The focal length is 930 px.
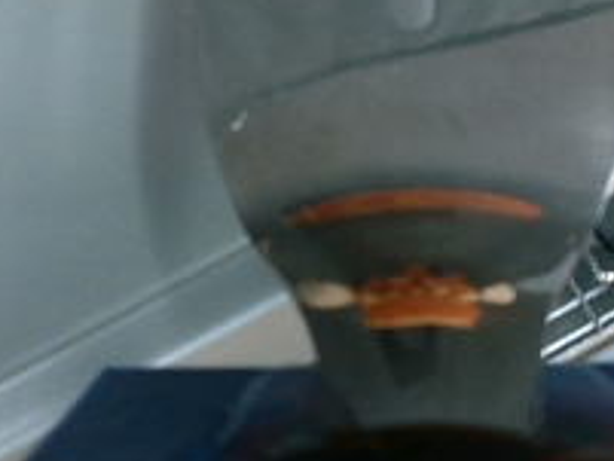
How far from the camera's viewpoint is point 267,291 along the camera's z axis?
0.427 feet

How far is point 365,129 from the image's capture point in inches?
3.66

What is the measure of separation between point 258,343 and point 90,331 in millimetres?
24

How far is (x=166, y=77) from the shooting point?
138 millimetres

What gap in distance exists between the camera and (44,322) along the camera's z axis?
13.0cm

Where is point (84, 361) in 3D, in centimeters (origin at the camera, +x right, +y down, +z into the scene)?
(-3.0, 1.8, 12.9)

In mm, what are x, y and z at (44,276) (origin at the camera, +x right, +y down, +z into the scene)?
(-36, 6, 131)

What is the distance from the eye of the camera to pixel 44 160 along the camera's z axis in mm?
135

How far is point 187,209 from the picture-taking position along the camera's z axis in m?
0.13

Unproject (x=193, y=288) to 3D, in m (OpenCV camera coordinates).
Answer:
(-0.016, 0.008, 0.131)

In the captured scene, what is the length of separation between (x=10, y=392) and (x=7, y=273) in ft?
0.05

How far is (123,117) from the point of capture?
0.14m

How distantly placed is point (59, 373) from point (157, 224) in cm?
2.4

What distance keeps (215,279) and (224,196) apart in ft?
0.04

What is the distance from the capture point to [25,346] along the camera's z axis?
0.423 ft

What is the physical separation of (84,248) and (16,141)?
0.061 ft

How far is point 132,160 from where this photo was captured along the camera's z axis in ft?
0.44
